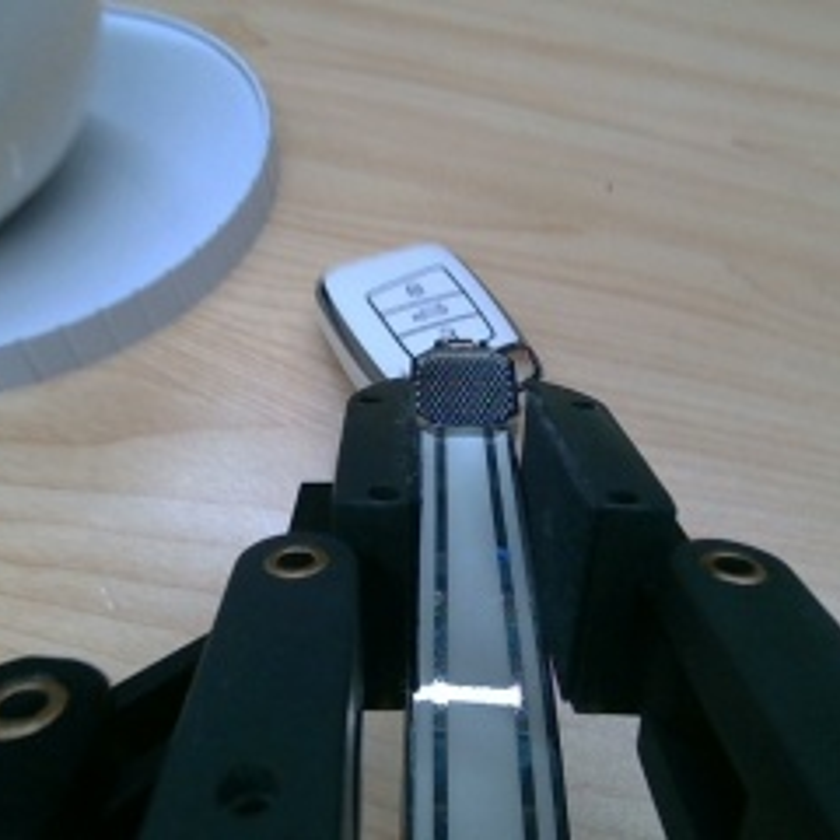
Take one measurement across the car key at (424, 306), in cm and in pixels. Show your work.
Physical size ≈ 3.9 cm
Edges: (331, 331), (483, 291)
Size in pixels = √((483 - 331)² + (331 - 291)²) = 157 px
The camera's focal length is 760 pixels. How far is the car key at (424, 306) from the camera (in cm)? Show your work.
Depth = focal length × physical size / size in pixels = 760 × 3.9 / 157 = 18.9 cm
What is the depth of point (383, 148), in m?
0.249
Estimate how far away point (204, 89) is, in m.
0.244
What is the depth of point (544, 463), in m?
0.093
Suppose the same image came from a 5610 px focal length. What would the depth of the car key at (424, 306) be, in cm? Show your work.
Depth = focal length × physical size / size in pixels = 5610 × 3.9 / 157 = 139.4 cm
